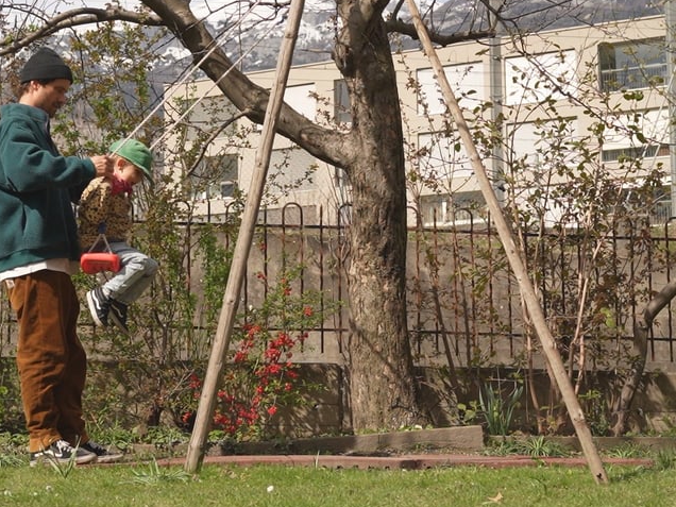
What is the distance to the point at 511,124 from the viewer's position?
1012cm

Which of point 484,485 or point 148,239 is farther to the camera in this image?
point 148,239

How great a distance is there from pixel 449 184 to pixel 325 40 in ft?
5.48

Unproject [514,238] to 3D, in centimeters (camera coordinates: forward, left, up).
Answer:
(960, -140, 12)

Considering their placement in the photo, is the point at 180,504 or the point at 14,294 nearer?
the point at 180,504

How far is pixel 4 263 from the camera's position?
6442 millimetres

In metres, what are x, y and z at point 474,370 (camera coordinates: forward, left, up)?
(10.23, -1.15, -0.98)

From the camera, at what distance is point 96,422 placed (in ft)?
29.8

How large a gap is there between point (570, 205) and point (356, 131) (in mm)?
1945

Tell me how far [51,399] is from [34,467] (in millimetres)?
386

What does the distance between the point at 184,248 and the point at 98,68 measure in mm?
1520

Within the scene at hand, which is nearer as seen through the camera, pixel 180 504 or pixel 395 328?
pixel 180 504

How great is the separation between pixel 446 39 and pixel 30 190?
423 cm

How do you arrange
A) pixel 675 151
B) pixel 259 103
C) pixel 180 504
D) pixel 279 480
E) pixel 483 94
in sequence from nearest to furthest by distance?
pixel 180 504 → pixel 279 480 → pixel 259 103 → pixel 675 151 → pixel 483 94

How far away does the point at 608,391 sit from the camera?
10376 mm

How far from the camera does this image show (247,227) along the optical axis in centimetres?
639

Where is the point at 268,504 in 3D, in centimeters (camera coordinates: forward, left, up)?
(536, 31, -111)

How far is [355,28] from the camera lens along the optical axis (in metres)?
8.76

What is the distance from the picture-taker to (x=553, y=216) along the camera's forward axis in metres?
10.0

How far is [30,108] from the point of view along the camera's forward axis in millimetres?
6593

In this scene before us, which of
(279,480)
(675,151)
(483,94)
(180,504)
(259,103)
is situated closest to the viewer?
(180,504)

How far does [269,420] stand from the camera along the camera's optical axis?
9957 mm

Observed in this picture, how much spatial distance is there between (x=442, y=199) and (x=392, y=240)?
223cm
